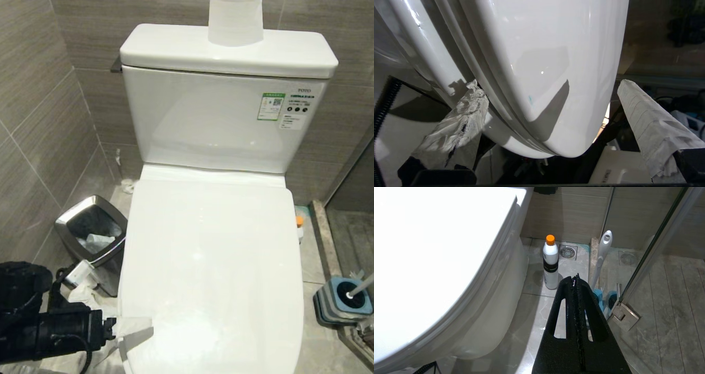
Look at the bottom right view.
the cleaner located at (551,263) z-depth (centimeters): 74.7
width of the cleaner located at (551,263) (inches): 2.4
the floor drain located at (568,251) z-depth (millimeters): 1031
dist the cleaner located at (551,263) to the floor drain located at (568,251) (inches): 12.4
